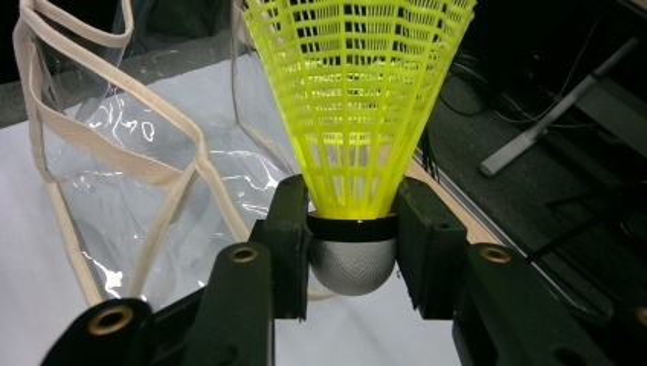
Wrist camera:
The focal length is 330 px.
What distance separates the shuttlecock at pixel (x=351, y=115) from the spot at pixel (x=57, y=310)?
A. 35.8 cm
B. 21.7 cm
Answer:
A
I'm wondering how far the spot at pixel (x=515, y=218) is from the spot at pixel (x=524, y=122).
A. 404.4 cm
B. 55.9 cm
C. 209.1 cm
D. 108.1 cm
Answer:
B
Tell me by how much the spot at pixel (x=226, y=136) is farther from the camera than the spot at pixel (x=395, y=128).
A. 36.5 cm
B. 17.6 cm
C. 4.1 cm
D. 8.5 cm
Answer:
A
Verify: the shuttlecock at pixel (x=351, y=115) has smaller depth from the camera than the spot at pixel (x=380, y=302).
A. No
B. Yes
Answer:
B
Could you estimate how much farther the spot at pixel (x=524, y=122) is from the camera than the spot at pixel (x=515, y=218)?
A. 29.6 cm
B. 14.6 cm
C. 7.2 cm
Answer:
A
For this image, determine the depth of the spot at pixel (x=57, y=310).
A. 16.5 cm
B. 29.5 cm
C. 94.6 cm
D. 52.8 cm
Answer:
B
